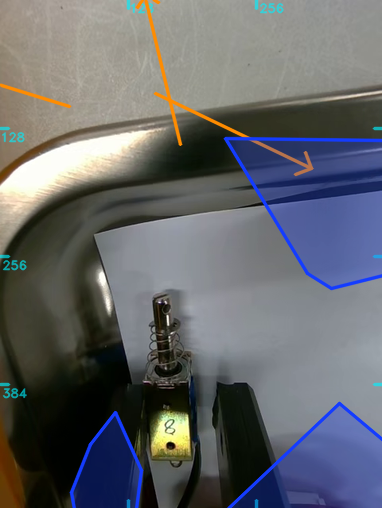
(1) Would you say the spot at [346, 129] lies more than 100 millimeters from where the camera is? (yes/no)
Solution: no
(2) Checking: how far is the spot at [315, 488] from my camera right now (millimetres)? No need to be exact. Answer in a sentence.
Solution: I'd estimate 118 millimeters.
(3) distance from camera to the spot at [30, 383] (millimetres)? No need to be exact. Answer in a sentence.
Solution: It's about 73 millimeters away.
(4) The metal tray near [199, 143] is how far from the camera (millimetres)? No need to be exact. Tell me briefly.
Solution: Close to 56 millimeters.
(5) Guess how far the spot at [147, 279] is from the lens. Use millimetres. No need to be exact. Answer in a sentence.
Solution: I'd estimate 93 millimeters.
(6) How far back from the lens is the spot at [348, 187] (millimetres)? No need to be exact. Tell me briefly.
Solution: Around 87 millimeters.
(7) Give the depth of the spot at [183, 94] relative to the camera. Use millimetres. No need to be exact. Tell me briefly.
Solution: Close to 81 millimeters.
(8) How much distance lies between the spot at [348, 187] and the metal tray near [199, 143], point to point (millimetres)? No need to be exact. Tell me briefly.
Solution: Roughly 53 millimeters in a straight line.
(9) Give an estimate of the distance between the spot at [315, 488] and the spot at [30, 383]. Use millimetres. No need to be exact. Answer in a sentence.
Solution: My estimate is 115 millimeters.
